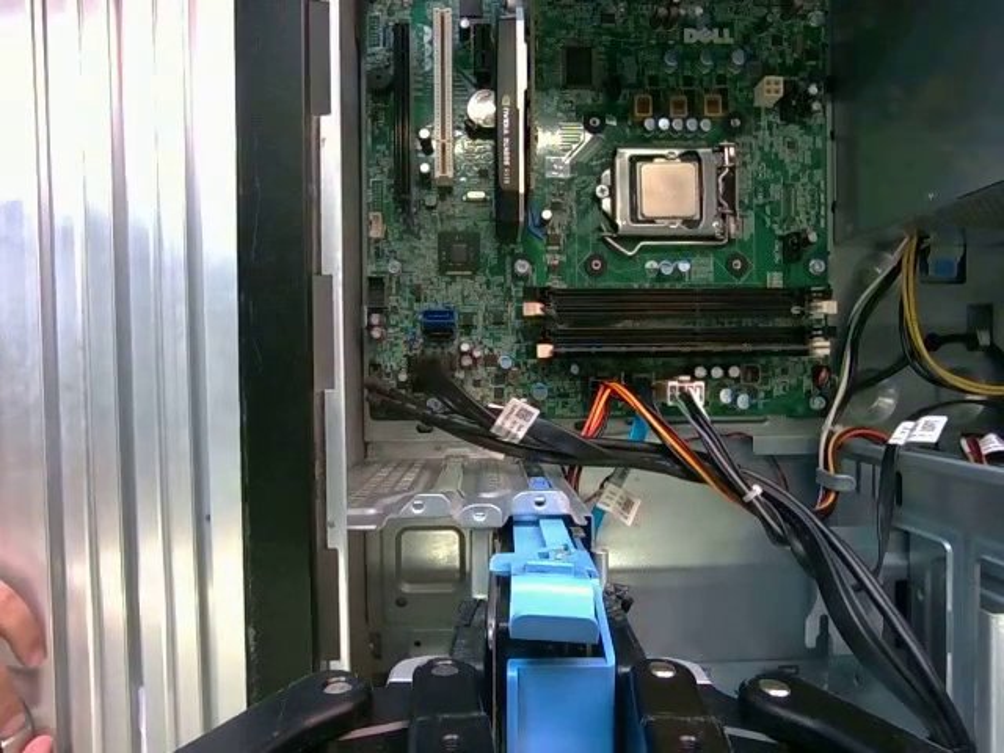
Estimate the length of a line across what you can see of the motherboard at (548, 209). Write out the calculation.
True size ≈ 24.2 cm
Endpoints: (367, 209), (827, 209)
Size in the image = 827 − 367 = 460 px
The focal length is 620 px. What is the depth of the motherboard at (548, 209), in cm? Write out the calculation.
Distance = focal length × true size / size in the image = 620 × 24.2 / 460 = 32.6 cm
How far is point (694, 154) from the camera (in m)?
0.321
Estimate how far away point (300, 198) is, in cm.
16.5
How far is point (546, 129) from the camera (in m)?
0.322
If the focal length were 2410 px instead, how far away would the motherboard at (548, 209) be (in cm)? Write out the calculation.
Distance = focal length × true size / size in the image = 2410 × 24.2 / 460 = 126.8 cm
